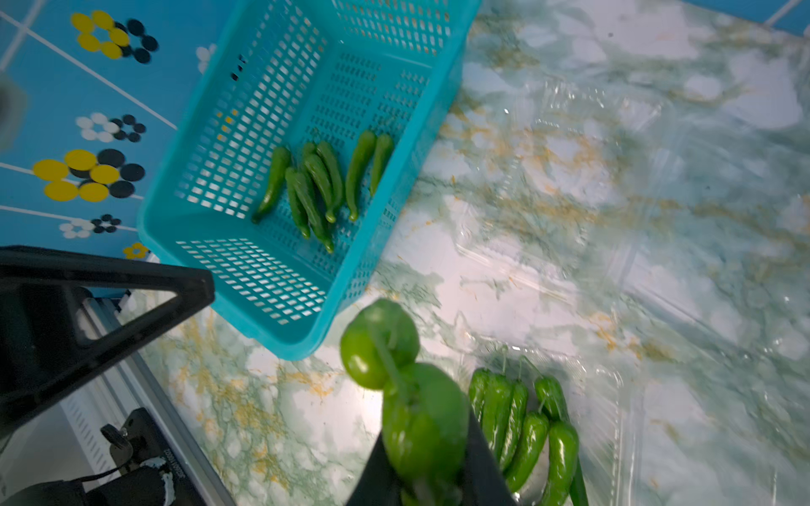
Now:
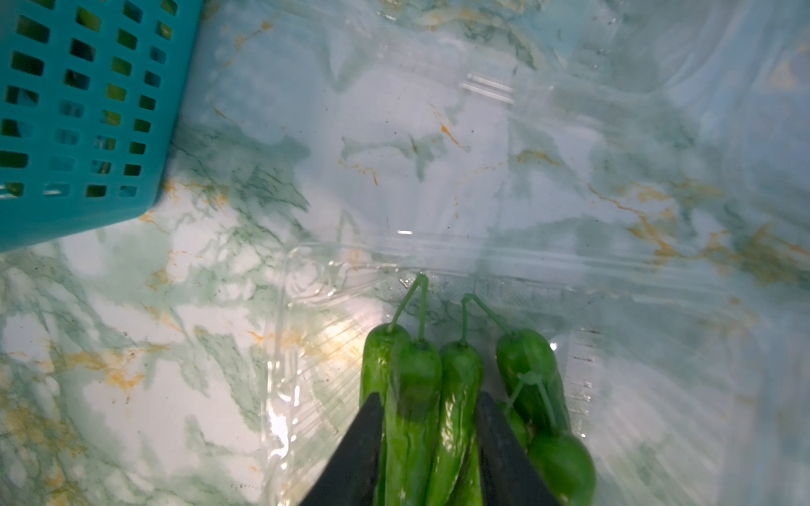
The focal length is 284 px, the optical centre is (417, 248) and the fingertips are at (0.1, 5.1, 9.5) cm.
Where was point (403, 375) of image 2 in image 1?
[494, 389]
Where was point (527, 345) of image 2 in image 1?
[548, 382]
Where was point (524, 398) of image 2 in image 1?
[547, 405]
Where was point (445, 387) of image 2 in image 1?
[511, 397]
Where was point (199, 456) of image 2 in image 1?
[360, 440]
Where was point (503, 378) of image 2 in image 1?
[537, 396]
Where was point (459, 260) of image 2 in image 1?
[516, 340]
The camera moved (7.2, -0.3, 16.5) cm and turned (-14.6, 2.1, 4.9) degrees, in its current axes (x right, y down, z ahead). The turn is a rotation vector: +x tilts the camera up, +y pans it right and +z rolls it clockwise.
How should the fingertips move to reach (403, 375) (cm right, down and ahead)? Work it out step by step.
Match in image 1: (494, 389)
Lens distortion: small
Without the rotation = (494, 389) rotated by (14.6, -2.1, -4.9) degrees = (485, 301)
Parallax in x = 485 - 403 = 82 px
Pixels from centre = 485 - 417 = 68 px
Depth = (focal length * move right - pixels from centre * move ahead) / parallax = (284 * 7.2 - 68 * 16.5) / 82 = (2044.8 - 1122) / 82 = 922.8 / 82 = 11.3 cm
Right of the camera: about -0.5 cm
Down from the camera: about 4.7 cm
Offset = (right, down, depth) - fingertips = (-0.5, 4.7, 11.3) - (0.1, 5.1, 9.5) = (-0.6, -0.4, 1.8) cm
Between the fingers? no
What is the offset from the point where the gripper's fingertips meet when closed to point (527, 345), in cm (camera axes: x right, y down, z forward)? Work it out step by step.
Match in image 1: (548, 382)
Lens distortion: small, but non-square pixels can throw off triangulation
Estimated depth: about 11.6 cm
Right of the camera: about 4.5 cm
Down from the camera: about 3.7 cm
Offset = (right, down, depth) - fingertips = (4.5, 3.7, 11.6) - (0.1, 5.1, 9.5) = (4.4, -1.4, 2.1) cm
Between the fingers? no
